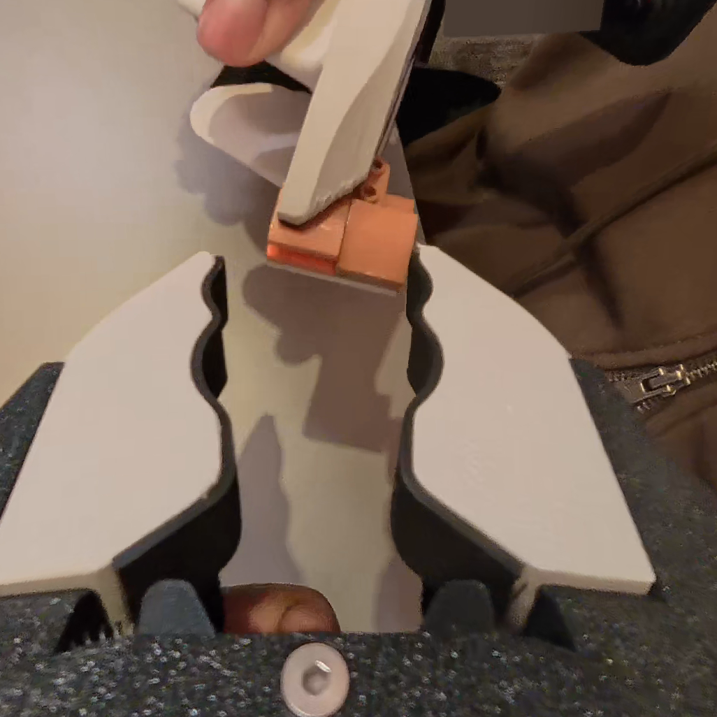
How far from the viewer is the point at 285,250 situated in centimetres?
12.7

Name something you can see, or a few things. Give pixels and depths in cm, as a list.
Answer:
- small orange-brown lego assembly [346, 243]: 12.7 cm
- grey table [13, 207]: 24.0 cm

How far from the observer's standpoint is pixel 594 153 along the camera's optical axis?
0.246 m

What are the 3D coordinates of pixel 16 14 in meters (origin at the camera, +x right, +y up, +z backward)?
(-0.181, 0.183, -0.265)

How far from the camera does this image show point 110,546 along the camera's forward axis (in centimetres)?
6.6

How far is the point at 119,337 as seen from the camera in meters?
0.095

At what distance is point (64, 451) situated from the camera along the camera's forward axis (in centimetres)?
7.6

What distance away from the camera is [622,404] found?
8.8 centimetres

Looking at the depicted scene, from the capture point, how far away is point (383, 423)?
24.8cm

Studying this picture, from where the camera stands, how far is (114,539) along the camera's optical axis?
0.066 meters

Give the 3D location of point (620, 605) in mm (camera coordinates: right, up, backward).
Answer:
(27, -25, -65)
